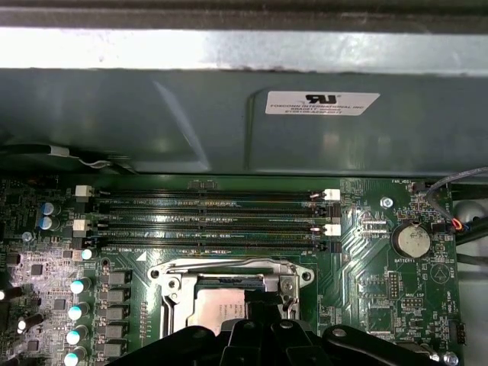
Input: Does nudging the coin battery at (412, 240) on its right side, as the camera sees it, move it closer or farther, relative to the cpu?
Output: Closer.
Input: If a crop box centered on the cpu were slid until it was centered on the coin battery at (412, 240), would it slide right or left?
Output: Right.
